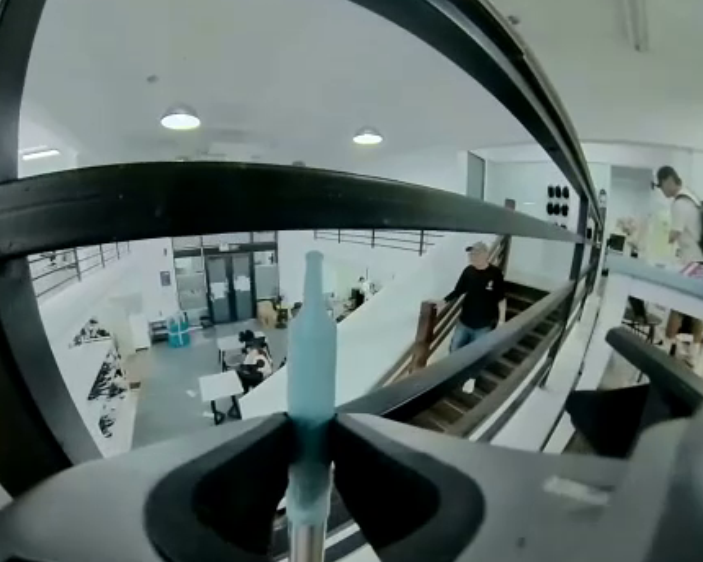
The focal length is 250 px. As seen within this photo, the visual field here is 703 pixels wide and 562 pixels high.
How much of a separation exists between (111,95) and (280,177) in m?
4.66

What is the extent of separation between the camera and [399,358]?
2.71 m

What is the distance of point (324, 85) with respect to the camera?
3.30m

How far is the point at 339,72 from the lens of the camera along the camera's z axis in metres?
3.02

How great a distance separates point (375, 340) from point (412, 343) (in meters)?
0.65

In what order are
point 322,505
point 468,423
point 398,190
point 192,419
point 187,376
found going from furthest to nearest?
point 187,376 > point 192,419 > point 468,423 > point 398,190 > point 322,505

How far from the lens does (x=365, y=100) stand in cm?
360.3

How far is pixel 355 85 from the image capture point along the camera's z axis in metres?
3.29

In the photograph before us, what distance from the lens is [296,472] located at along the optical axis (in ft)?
0.30

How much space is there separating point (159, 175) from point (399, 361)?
9.547 ft

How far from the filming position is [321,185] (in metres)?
0.12

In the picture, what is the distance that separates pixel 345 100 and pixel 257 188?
4601 millimetres

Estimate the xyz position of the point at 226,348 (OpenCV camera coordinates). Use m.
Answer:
(-2.657, 1.469, 4.737)

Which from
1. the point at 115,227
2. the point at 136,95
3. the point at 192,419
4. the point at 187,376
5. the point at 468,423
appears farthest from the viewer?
the point at 187,376

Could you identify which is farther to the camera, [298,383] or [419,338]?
[419,338]

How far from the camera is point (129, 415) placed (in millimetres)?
2863

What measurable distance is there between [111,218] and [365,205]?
120mm

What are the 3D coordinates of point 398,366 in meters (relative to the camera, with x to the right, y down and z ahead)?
(0.546, 0.965, 2.739)

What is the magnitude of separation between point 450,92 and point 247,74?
2963mm

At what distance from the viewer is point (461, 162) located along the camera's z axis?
4.63 meters

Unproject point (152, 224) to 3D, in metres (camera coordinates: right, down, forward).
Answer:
(-0.074, -0.023, 0.074)

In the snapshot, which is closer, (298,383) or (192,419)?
(298,383)

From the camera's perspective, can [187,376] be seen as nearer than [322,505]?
No
